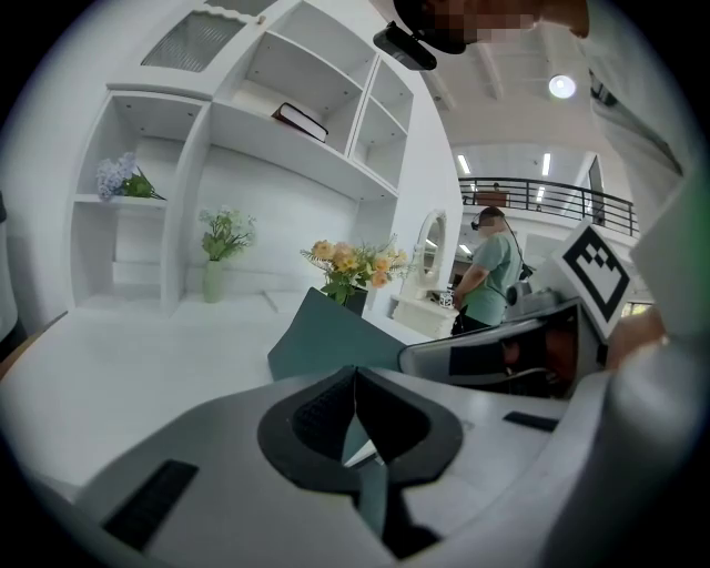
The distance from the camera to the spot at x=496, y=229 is 41 inches.
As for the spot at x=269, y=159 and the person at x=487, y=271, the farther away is the person at x=487, y=271.
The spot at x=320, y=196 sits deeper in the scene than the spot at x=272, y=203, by 5 inches.
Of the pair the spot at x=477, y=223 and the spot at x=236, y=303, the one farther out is the spot at x=477, y=223.
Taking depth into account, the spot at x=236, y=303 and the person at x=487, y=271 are 54 inches apart.
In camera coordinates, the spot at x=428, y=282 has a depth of 62 inches.
